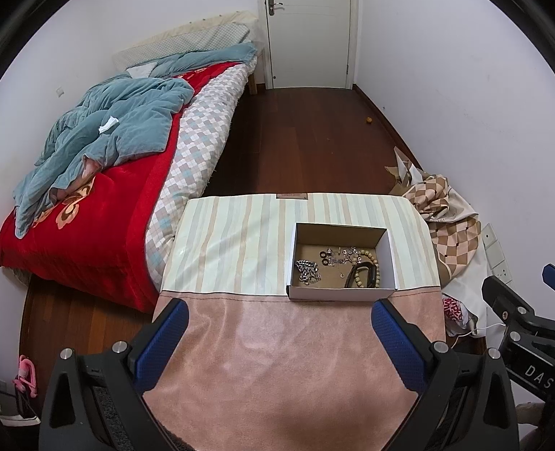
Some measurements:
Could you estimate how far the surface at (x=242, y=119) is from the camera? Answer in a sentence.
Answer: From the viewpoint of this photo, the surface at (x=242, y=119) is 1623 millimetres away.
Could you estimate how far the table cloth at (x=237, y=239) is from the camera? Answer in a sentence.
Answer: From the viewpoint of this photo, the table cloth at (x=237, y=239) is 454 millimetres away.
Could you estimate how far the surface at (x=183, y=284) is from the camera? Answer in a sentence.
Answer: From the viewpoint of this photo, the surface at (x=183, y=284) is 400 millimetres away.
